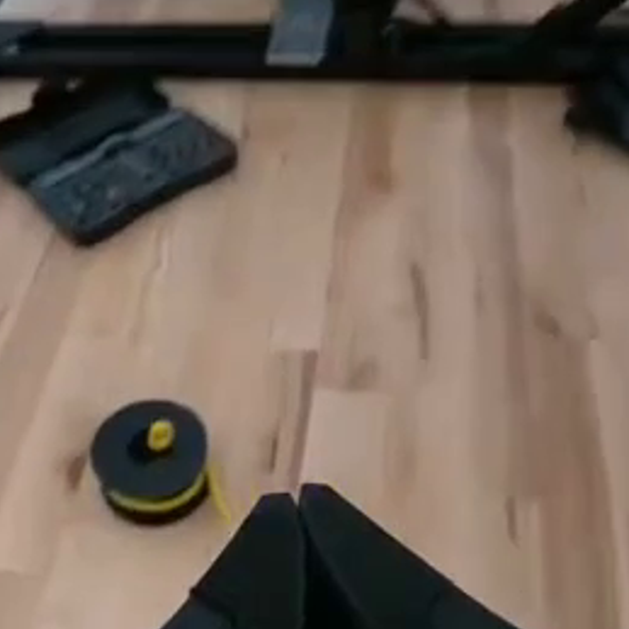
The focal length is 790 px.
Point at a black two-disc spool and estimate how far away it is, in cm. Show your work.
Position in the image: (149, 440)
Edge pixels: (93, 462), (207, 462)
Span in the image = 207 − 93 = 114 px
Real span ≈ 6.4 cm
Distance = focal length × real span / span in the image = 790 × 6.4 / 114 = 44.4 cm
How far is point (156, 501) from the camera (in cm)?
42.9
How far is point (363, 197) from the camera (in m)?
0.621
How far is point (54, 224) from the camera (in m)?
0.628
